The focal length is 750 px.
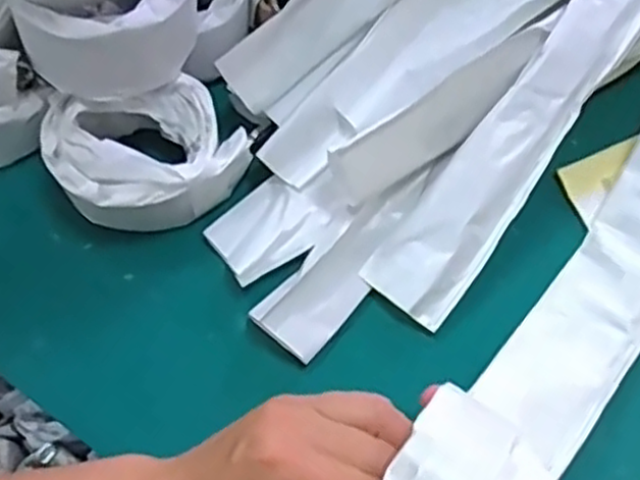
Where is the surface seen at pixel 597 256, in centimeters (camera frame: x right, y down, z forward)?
(16.1, 0.9, 42.5)

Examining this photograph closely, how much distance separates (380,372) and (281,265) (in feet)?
0.267

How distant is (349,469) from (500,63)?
251 millimetres

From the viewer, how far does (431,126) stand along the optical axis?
0.411m

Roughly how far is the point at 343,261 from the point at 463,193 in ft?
0.252

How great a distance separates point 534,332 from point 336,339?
4.24 inches

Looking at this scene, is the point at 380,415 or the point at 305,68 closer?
the point at 380,415

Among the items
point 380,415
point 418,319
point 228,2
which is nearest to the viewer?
point 380,415

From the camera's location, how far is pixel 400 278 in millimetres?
416

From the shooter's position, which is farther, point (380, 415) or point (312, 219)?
point (312, 219)

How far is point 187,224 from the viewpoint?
443 mm

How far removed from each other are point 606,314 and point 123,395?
270mm

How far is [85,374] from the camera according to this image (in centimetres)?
42.4

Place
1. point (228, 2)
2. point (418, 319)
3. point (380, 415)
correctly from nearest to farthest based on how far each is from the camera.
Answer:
point (380, 415) → point (418, 319) → point (228, 2)

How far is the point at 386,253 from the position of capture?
1.383 feet

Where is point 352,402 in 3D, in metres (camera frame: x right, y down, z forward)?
(0.013, 0.068, 0.310)

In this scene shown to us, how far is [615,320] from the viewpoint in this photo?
0.400m

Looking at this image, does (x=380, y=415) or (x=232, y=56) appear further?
(x=232, y=56)

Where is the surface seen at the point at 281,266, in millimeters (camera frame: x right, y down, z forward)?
(-21, 15, 423)

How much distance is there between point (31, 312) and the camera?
1.407ft

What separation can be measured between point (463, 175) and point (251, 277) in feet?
0.430

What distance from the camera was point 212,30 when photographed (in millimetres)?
450

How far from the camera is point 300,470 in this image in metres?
0.276
